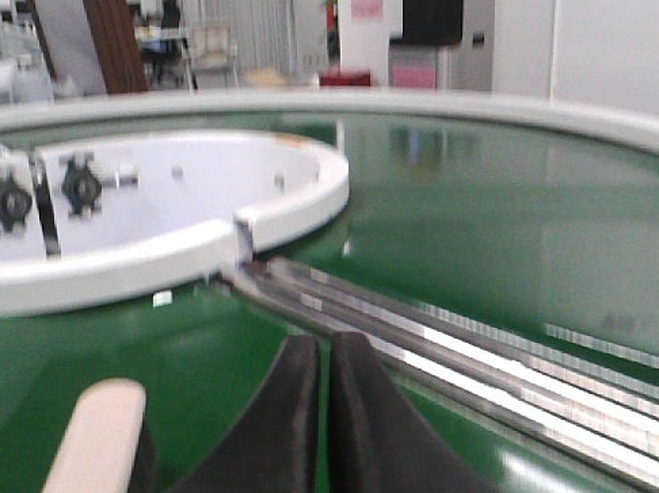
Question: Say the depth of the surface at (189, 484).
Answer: 7.7 cm

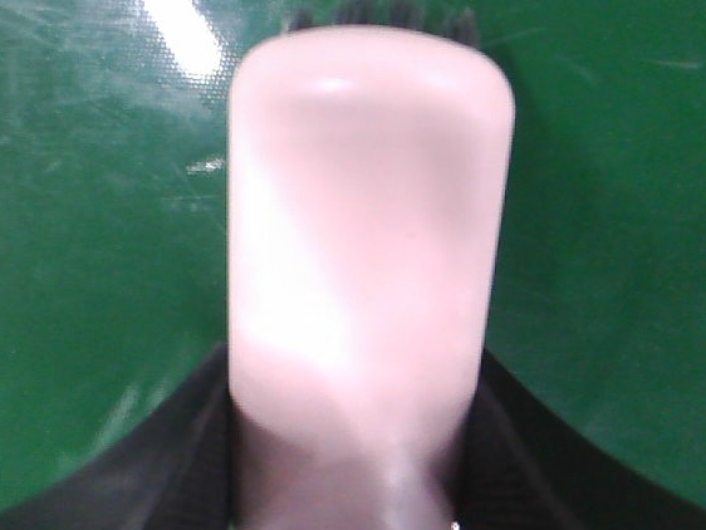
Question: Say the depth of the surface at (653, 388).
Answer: 17.2 cm

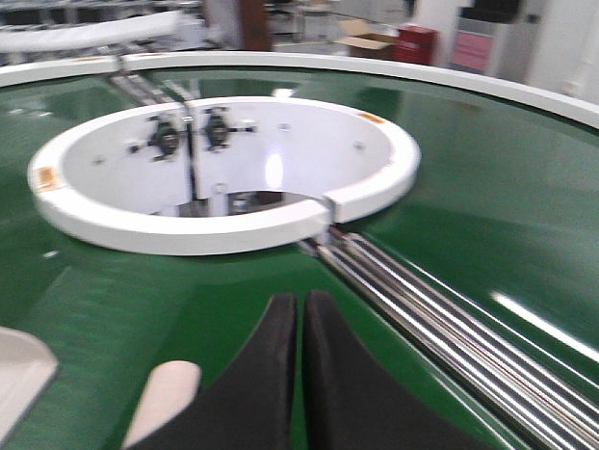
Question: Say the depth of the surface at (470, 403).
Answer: 42.2 cm

